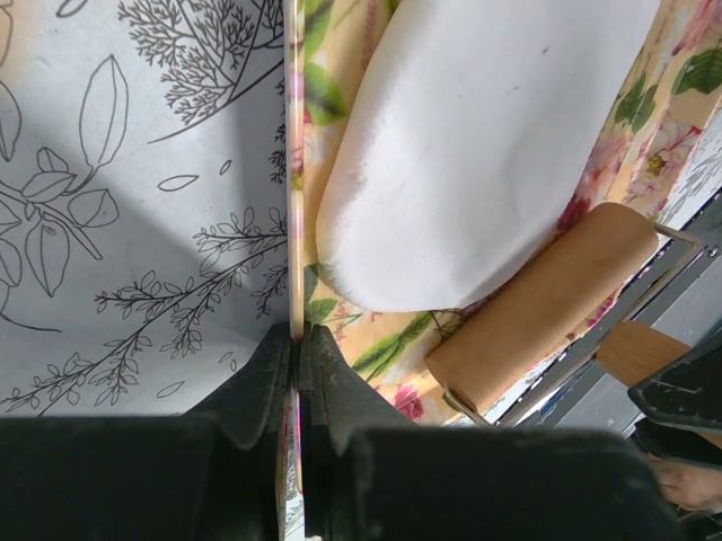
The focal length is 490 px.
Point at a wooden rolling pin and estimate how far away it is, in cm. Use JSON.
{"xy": [518, 327], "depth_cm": 19.6}
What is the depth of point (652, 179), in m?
0.242
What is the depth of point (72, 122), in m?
0.087
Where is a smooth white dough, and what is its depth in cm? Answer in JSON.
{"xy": [495, 76], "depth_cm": 12.3}
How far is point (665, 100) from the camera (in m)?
0.207
